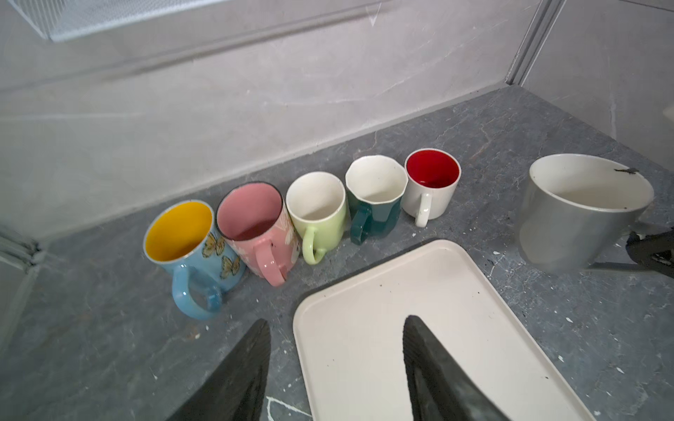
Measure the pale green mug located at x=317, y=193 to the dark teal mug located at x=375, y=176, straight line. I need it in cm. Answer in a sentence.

A string stretched from the pale green mug located at x=317, y=193 to the dark teal mug located at x=375, y=176 would measure 9 cm.

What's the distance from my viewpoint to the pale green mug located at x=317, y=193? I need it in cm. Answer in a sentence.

Measured from the camera, the pale green mug located at x=317, y=193 is 36 cm away.

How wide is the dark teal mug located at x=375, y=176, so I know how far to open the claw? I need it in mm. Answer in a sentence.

The dark teal mug located at x=375, y=176 measures 74 mm across.

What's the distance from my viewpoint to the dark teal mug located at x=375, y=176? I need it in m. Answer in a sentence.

The camera sees the dark teal mug located at x=375, y=176 at a depth of 0.35 m.

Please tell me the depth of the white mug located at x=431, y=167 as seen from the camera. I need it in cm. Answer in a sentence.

The white mug located at x=431, y=167 has a depth from the camera of 40 cm.

